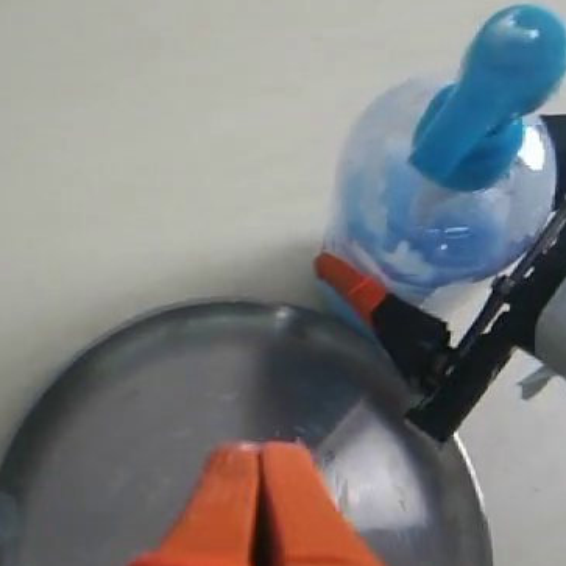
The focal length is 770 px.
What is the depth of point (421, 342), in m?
0.32
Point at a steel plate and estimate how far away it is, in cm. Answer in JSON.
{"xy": [106, 457], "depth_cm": 39.4}
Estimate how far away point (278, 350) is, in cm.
43.5
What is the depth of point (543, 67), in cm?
21.6
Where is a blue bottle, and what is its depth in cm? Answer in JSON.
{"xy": [445, 172], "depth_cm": 26.7}
